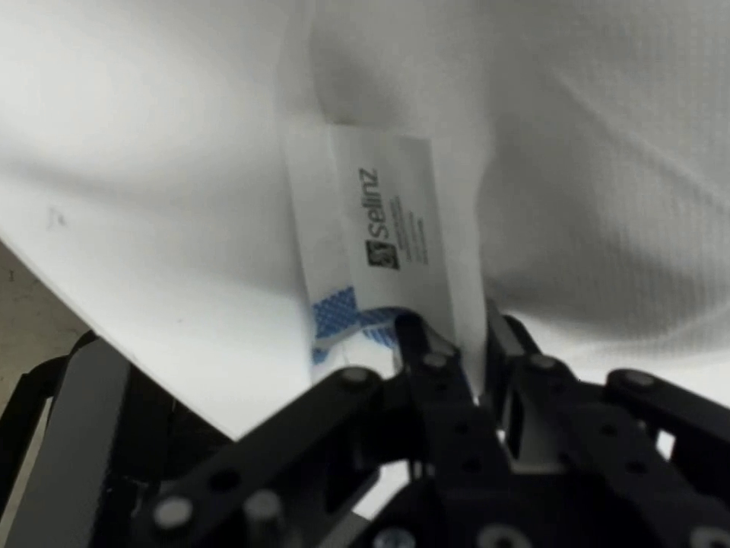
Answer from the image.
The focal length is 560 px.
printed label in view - true
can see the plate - false
